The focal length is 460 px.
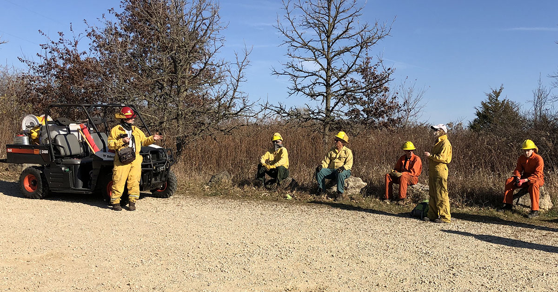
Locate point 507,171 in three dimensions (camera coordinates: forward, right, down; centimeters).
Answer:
(1157, 571, 63)

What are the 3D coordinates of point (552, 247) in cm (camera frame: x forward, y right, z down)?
(628, 372, 138)

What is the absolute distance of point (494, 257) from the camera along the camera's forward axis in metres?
5.72

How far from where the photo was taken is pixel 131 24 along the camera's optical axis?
17781 millimetres

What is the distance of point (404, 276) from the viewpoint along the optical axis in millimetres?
4938

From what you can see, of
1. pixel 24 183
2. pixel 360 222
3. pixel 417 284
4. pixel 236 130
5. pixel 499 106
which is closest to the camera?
pixel 417 284

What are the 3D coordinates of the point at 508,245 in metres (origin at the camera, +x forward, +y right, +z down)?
(6.36, 3.16, 1.37)

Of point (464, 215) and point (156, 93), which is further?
point (156, 93)

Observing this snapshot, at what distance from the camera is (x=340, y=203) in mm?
9406

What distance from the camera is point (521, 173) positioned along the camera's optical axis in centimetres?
898

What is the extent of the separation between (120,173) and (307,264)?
423cm

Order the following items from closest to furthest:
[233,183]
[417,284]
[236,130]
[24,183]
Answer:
[417,284] < [24,183] < [233,183] < [236,130]

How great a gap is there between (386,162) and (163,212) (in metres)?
7.22

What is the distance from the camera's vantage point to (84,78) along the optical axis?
1669 centimetres

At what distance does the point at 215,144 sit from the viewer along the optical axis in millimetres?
14047

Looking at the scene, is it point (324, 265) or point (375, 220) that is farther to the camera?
point (375, 220)

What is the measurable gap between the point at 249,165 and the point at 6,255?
796cm

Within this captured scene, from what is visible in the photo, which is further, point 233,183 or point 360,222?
point 233,183

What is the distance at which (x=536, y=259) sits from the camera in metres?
5.66

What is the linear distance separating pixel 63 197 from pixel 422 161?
362 inches

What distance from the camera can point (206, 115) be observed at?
42.8 ft

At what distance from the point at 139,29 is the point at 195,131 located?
19.4ft

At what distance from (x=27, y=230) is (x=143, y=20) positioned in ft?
38.4
